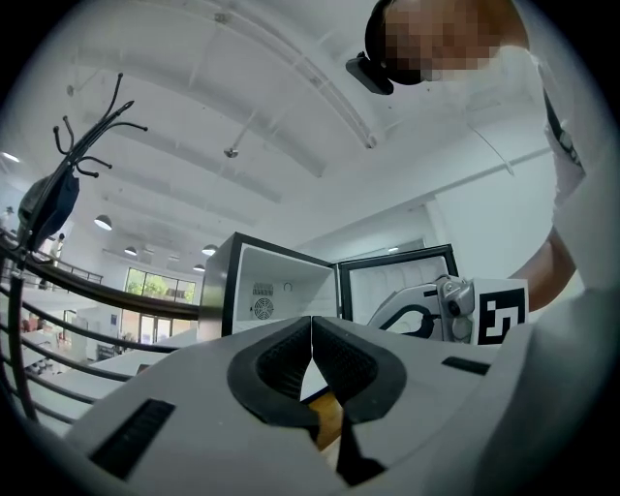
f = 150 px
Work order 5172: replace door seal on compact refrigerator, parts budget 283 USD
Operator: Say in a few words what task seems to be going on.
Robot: Opening or using a mini fridge with grippers
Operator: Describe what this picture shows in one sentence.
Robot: A wide-angle gripper camera looks at a small open fridge, with a second gripper bearing a black-and-white marker beside it, a person at the upper right and a coat rack on the left.
Operator: hey which is further back, the surface at column 312, row 112 or the surface at column 327, row 130
Robot: the surface at column 327, row 130
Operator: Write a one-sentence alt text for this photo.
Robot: Fisheye view past a gripper's black fingers toward an open mini fridge in a bright, white-ceilinged room.
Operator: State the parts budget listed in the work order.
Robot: The parts budget is 283 USD.
Operator: How far is the door @ column 397, row 282 from where the picture was taken, in m?
Robot: 0.52 m
